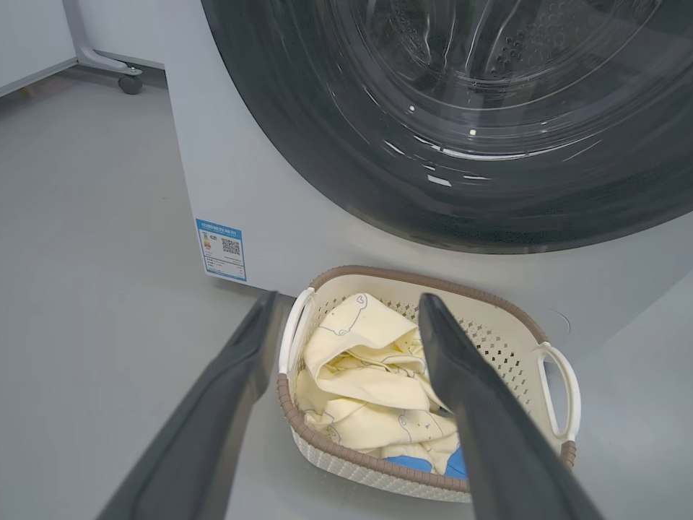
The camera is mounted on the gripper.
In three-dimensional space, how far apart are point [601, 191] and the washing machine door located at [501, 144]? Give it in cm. Roughly 9.5 cm in a straight line.
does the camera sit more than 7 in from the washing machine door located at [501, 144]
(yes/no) Yes
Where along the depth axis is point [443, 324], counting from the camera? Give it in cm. 9.1 cm or so.
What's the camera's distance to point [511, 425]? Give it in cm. That's 6.6 cm.
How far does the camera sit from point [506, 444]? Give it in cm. It's 6.4 cm away.
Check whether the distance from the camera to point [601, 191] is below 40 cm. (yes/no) Yes
